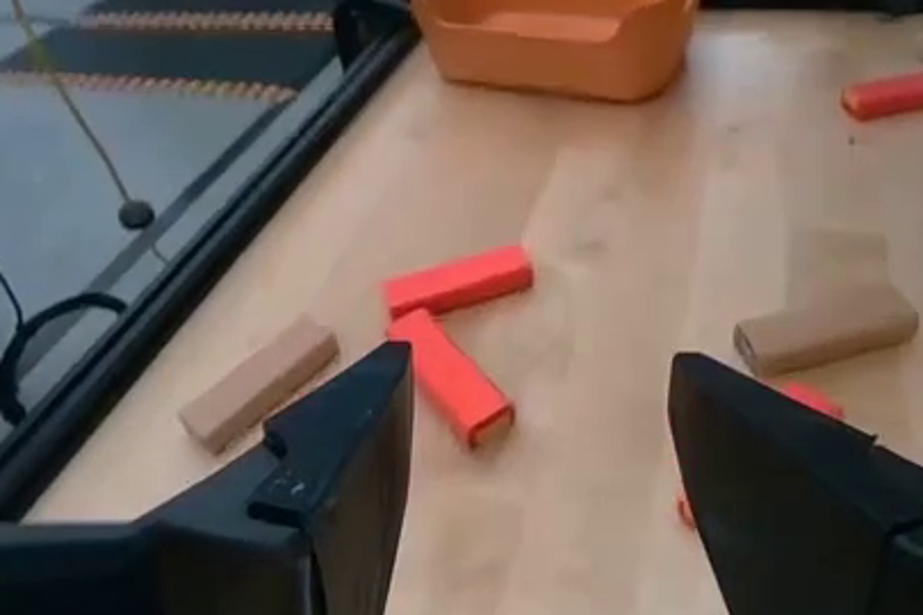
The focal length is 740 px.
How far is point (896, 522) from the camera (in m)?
0.061
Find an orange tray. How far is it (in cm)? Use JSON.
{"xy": [561, 7], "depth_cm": 61.3}
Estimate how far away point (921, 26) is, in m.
0.550
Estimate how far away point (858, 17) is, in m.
0.572
